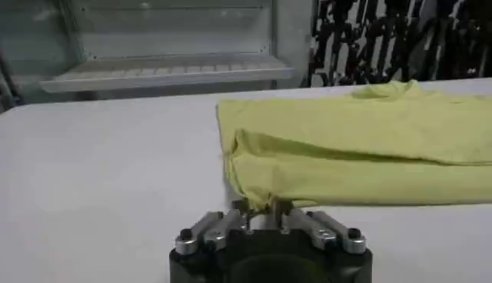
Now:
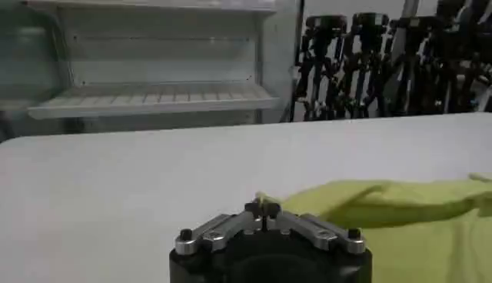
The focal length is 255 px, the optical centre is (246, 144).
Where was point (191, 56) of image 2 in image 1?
[203, 27]
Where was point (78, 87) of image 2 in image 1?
[89, 62]
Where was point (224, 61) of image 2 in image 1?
[236, 32]
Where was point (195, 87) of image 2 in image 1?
[207, 59]
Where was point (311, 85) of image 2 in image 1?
[330, 54]
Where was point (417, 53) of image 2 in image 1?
[450, 15]
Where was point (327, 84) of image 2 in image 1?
[347, 53]
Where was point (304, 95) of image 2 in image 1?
[322, 66]
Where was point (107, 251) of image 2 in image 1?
[109, 212]
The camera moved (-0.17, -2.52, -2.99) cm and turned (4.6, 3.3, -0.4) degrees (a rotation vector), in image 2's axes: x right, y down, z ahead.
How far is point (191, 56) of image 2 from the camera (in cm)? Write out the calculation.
In image 1: (203, 27)
Lens distortion: small
With the camera's turn undone = (203, 27) rotated by (-4.6, -3.3, 0.4) degrees = (190, 49)
Disparity in y = 49 - 56 = -7 px, too small to triangulate
Depth ≈ 124.4 cm
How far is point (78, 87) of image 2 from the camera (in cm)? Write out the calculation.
In image 1: (89, 62)
Lens distortion: small
With the camera's turn undone = (89, 62) rotated by (-4.6, -3.3, 0.4) degrees = (72, 80)
Disparity in y = 80 - 87 = -7 px, too small to triangulate
Depth ≈ 115.1 cm
